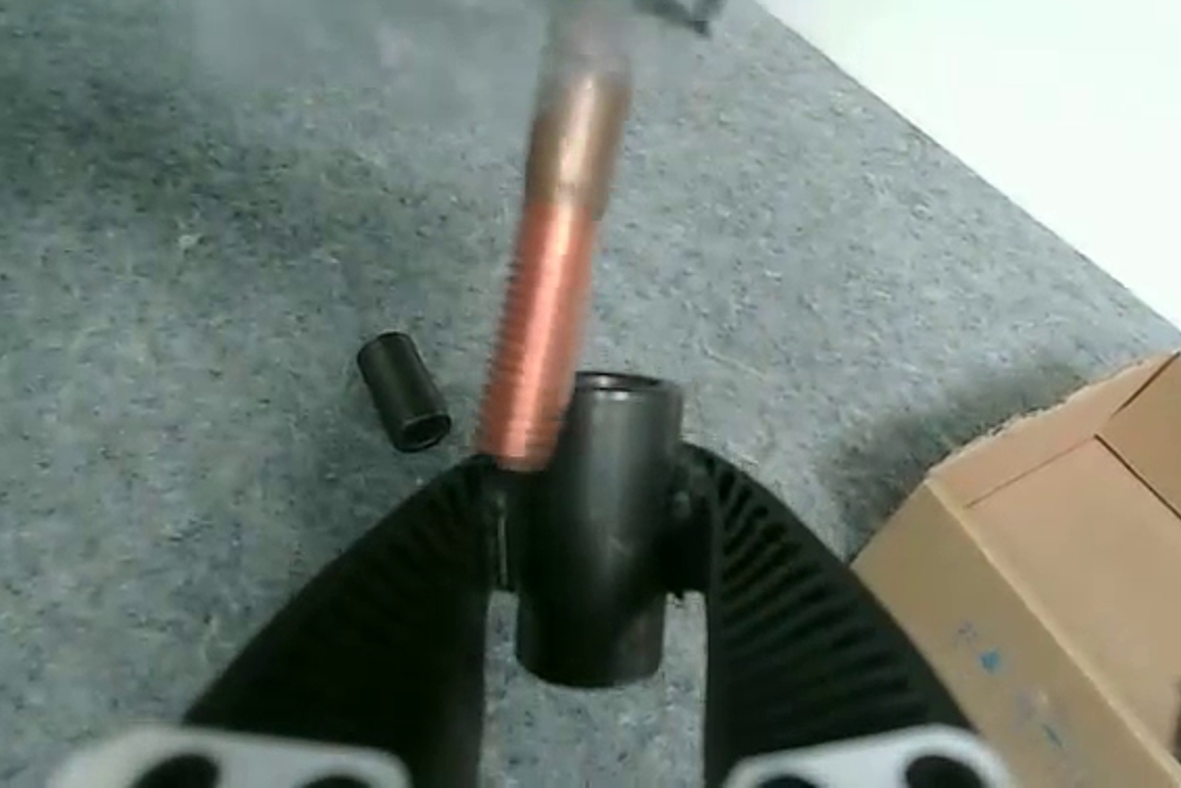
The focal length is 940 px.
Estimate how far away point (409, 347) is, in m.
0.29
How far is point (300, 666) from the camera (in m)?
0.08
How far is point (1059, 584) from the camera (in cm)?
31.7
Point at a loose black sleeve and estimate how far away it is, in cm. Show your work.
Pixel: (400, 395)
Edges: (375, 337), (430, 447)
Size in pixels = √((430 - 375)² + (447 - 337)²) = 123 px
Real size ≈ 3.8 cm
Depth = focal length · real size / size in pixels = 940 · 3.8 / 123 = 29.0 cm
